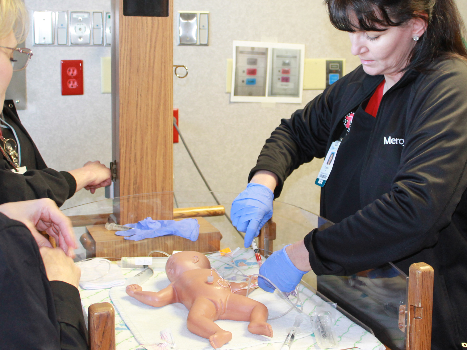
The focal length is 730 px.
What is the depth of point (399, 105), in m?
1.459
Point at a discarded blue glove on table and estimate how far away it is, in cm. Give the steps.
Pixel: (161, 229)
Edge pixels: (115, 232), (198, 227)
Span in pixels = sqrt((198 - 115)^2 + (232 - 227)^2) = 83 px
Actual span: about 18.6 cm
Depth = focal length * actual span / span in pixels = 730 * 18.6 / 83 = 163.6 cm
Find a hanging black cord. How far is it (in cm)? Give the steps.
Pixel: (202, 174)
Edge pixels: (173, 117), (243, 238)
Span in pixels = sqrt((243 - 173)^2 + (238 - 117)^2) = 140 px
Actual span: about 44.3 cm
Depth = focal length * actual span / span in pixels = 730 * 44.3 / 140 = 231.0 cm
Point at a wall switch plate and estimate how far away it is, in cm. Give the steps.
Pixel: (105, 75)
Edge pixels: (105, 92), (106, 56)
Span in pixels = sqrt((106 - 105)^2 + (92 - 56)^2) = 36 px
Actual span: about 11.3 cm
Depth = focal length * actual span / span in pixels = 730 * 11.3 / 36 = 229.1 cm
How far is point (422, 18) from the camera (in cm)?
144.1
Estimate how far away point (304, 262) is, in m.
1.391
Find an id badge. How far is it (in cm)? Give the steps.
Pixel: (328, 163)
Edge pixels: (319, 185), (337, 140)
Span in pixels = sqrt((337 - 319)^2 + (185 - 140)^2) = 48 px
Actual span: about 10.6 cm
Depth = focal length * actual span / span in pixels = 730 * 10.6 / 48 = 161.2 cm
